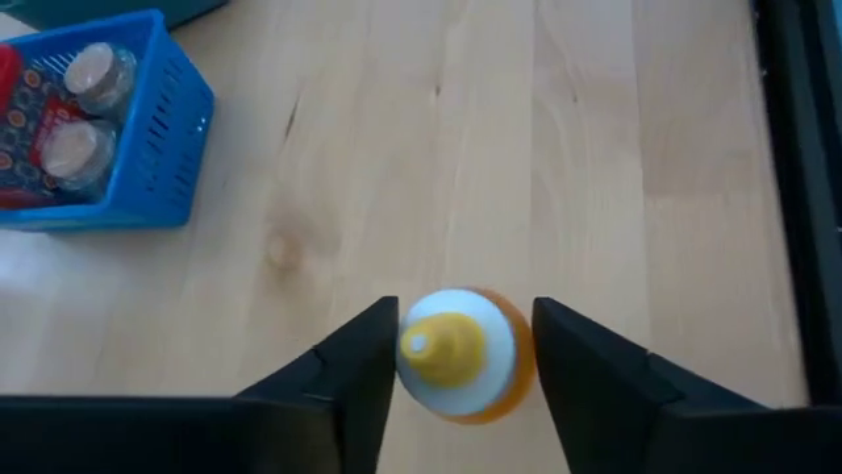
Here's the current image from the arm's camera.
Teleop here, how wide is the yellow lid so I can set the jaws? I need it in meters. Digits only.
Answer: 0.016
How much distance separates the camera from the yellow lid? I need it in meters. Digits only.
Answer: 0.083
